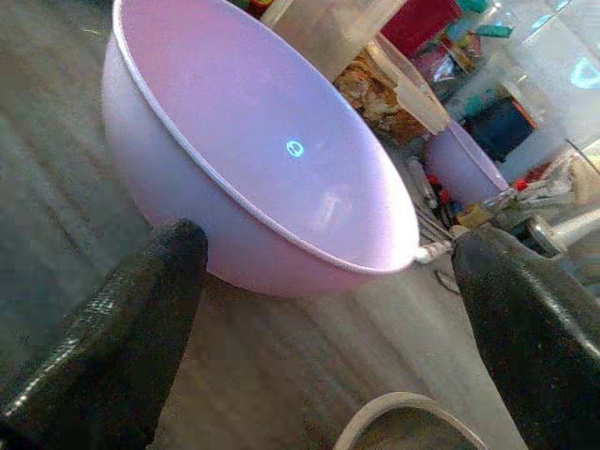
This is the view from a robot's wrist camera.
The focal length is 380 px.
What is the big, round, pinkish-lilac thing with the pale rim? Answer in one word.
Bowl
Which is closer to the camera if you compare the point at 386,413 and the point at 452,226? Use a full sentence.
Of the point at 386,413 and the point at 452,226, the camera is closer to the point at 386,413.
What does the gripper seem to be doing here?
It seems to be reaching toward a bowl, perhaps to pick it up or having just put it down.
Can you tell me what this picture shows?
A tilted close-up view shows two dark gripper fingers near a pinkish-purple bowl on a grey surface, with a clutter of containers and other items behind it.
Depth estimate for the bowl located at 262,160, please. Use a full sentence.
The range from the camera to the bowl located at 262,160 is 21.0 cm.
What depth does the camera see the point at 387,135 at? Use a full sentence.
The point at 387,135 lies at roughly 43.8 cm from the camera.
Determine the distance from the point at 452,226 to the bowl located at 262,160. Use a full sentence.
A string stretched from the point at 452,226 to the bowl located at 262,160 would measure 29.5 cm.
